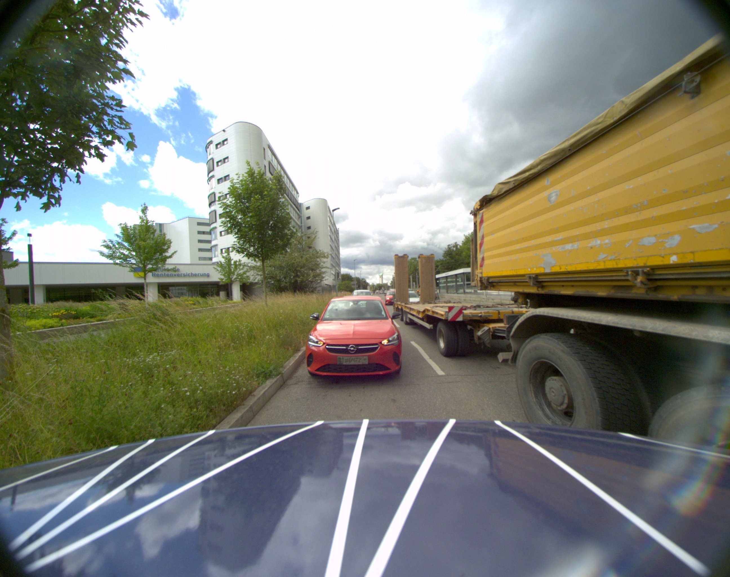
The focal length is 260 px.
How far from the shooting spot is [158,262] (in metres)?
17.3

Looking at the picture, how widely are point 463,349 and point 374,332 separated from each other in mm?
2006

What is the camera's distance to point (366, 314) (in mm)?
6323

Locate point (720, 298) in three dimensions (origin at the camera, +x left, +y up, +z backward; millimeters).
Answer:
(-1526, -31, -1104)

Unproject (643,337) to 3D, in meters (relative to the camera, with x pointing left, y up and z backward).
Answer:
(-1.98, -0.33, -1.83)

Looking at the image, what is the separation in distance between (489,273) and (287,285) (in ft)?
57.5

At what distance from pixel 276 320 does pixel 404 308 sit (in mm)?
5362

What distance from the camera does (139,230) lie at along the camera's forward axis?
15.2 m

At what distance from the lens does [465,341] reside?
5363mm

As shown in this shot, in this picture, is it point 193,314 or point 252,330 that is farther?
point 193,314

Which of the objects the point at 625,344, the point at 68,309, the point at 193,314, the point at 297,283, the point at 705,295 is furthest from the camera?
the point at 297,283

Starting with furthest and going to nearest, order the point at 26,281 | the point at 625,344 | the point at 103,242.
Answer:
1. the point at 26,281
2. the point at 103,242
3. the point at 625,344

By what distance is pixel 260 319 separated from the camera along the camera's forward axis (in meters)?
7.38

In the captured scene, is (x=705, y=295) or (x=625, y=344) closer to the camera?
(x=705, y=295)

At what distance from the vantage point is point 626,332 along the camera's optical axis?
2.02 m

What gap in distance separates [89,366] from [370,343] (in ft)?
15.9

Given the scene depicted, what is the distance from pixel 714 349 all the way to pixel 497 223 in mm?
1945

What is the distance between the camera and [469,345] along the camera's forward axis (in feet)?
18.4

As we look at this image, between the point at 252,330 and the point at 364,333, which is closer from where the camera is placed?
the point at 364,333

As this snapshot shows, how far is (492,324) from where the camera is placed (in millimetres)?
5132

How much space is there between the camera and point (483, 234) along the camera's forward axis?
11.0 ft

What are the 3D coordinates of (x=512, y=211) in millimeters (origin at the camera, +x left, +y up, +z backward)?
(-1517, 833, -2662)

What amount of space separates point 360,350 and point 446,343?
215 cm
